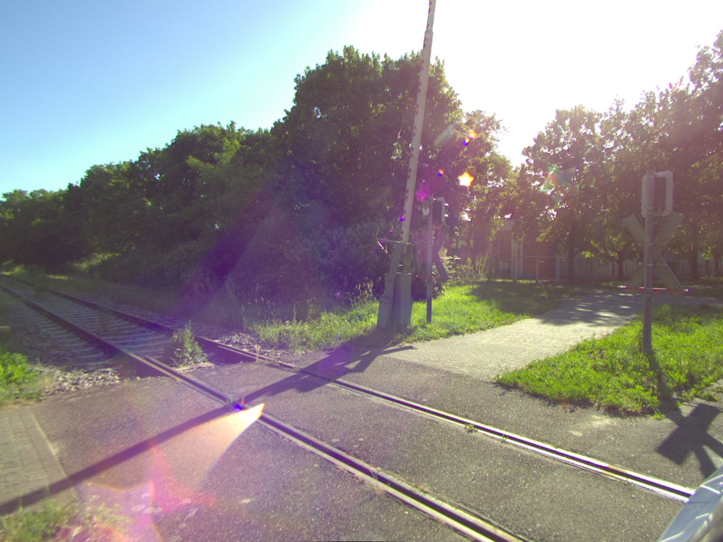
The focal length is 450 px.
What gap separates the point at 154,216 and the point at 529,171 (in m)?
27.7

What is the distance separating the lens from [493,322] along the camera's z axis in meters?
10.6

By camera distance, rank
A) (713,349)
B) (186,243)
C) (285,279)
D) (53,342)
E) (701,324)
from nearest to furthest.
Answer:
(713,349), (53,342), (701,324), (285,279), (186,243)

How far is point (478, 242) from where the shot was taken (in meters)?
49.4

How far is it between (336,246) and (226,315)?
646cm

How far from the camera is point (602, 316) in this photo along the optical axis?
12.5m

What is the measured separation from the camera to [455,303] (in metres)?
14.3

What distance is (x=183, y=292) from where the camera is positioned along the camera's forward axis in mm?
23020

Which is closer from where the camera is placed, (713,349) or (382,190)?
(713,349)

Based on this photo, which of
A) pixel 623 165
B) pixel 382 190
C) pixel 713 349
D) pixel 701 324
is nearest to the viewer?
pixel 713 349

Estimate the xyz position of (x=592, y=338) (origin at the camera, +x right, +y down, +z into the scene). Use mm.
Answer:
(4507, 1276, 8843)

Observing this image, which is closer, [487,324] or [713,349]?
[713,349]

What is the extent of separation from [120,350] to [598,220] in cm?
2860

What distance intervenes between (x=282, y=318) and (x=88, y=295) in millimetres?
14463

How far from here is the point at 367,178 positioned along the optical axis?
25.3 m

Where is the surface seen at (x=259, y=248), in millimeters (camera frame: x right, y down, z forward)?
(-3971, -860, 17356)

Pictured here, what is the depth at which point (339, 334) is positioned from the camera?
8.21 metres

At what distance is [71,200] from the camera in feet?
195

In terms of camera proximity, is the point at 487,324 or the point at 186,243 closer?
the point at 487,324

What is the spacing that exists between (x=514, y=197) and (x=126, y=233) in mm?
35125

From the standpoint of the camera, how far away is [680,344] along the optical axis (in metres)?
7.31

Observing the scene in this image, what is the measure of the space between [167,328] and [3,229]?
73646mm

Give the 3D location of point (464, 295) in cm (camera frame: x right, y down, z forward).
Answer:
(390, 90, 1702)
